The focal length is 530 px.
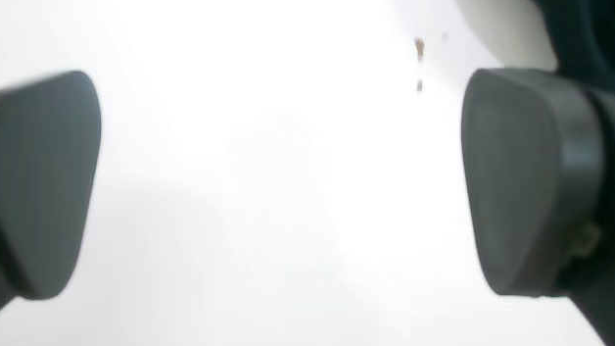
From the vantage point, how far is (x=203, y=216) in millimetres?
222

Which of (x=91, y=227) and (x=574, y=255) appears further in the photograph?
(x=91, y=227)

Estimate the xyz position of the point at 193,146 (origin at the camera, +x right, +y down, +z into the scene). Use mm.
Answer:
(-50, -12, 230)

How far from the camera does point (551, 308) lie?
0.199 meters

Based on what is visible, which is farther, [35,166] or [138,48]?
[138,48]

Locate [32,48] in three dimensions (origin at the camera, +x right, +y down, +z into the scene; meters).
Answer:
(-0.133, -0.060, 0.251)

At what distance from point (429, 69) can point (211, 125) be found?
98 mm

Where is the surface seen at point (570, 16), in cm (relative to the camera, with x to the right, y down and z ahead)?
(10.1, -6.1, 20.4)

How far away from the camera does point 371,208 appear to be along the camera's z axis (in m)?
0.215

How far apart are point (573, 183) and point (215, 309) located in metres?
0.167

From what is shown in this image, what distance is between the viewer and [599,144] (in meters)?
0.070

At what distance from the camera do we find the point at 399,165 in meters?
0.218

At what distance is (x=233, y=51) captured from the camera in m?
0.239

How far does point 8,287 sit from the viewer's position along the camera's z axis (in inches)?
3.12

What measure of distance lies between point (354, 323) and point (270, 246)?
1.71 inches

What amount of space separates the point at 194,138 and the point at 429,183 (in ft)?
0.331

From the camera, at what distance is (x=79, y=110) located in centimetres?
9.3

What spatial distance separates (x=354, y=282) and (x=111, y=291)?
9.8 centimetres

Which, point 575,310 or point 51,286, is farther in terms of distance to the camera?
point 575,310

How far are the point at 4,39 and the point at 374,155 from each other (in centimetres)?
18.9

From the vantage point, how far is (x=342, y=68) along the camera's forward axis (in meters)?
0.232
